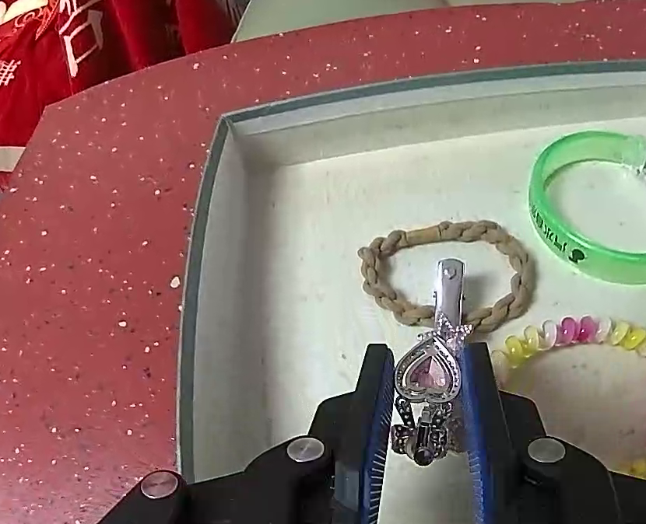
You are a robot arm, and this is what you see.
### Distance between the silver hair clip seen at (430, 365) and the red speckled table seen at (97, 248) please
Roughly 176 mm.

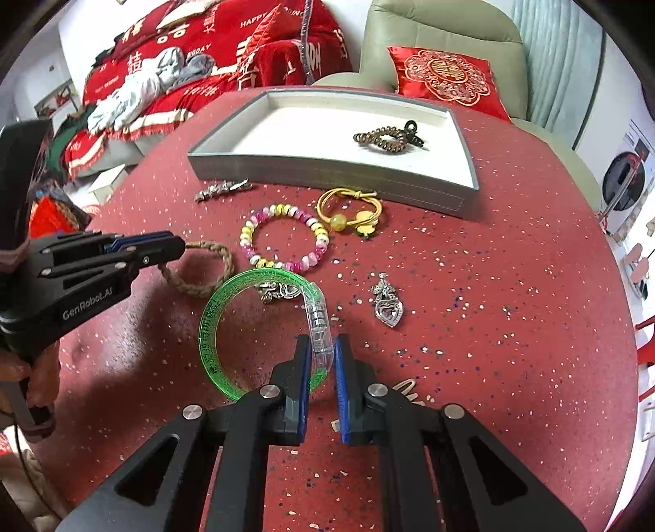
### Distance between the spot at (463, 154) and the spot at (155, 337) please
Roughly 334 mm.

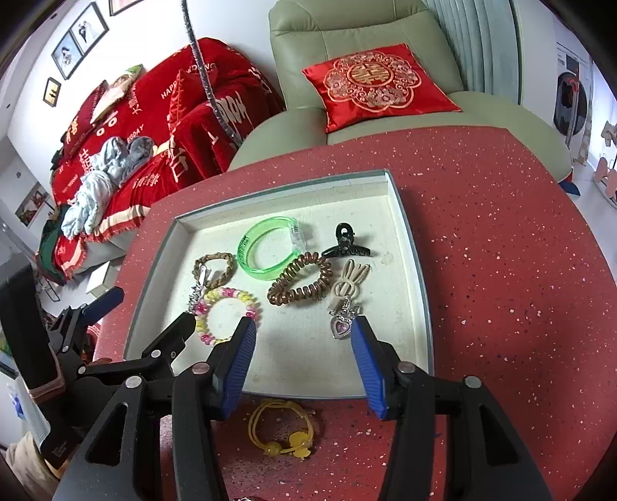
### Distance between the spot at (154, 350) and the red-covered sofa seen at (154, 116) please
Roughly 1535 mm.

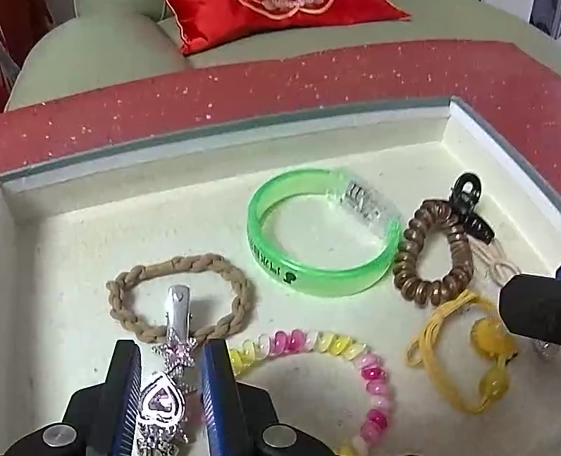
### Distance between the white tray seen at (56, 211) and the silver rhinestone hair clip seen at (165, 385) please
Roughly 125 mm.

